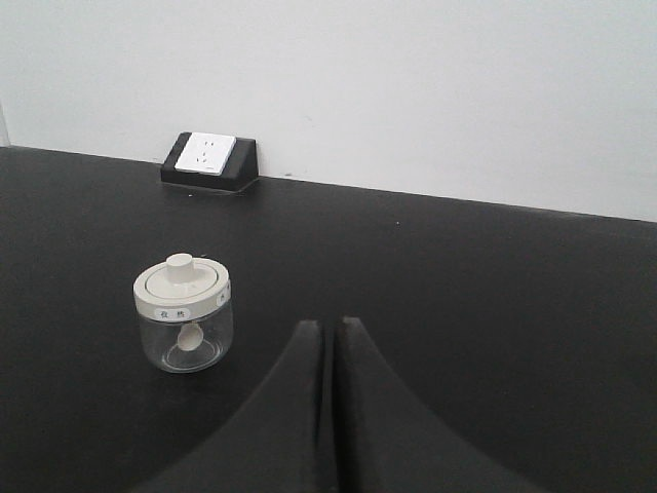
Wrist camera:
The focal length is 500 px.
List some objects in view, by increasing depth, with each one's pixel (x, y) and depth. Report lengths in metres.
clear jar with white lid: [184, 306]; 0.409 m
black power outlet box: [240, 169]; 0.859 m

